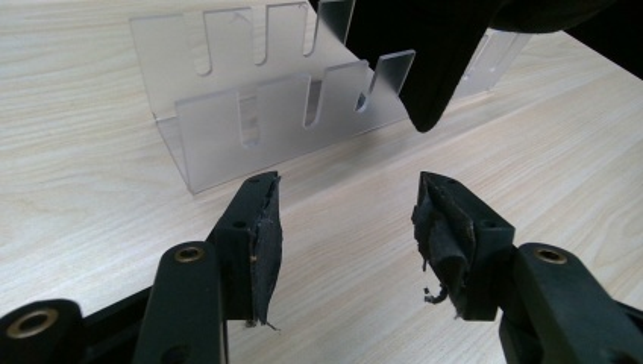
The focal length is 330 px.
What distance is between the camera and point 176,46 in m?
0.183

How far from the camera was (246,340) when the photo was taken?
152 mm

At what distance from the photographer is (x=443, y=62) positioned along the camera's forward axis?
0.580 ft

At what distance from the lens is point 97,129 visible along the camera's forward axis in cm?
20.5

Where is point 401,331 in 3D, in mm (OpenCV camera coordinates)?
(41, 76, 168)

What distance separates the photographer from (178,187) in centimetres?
19.2

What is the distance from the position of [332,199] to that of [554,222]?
164 millimetres

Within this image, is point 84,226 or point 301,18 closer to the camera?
point 84,226

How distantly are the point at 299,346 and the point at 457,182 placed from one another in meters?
0.109

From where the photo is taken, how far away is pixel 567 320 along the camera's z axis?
5.1 centimetres

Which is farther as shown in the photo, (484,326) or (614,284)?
(614,284)

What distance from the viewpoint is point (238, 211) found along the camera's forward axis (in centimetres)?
8.1

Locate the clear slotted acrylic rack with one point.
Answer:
[250, 114]

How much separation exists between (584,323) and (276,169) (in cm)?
18.1

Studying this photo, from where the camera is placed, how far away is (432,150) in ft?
0.841

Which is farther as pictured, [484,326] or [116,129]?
[116,129]

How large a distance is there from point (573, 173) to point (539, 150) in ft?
0.106

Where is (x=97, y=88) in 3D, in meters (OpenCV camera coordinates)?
(-0.154, -0.064, 0.225)
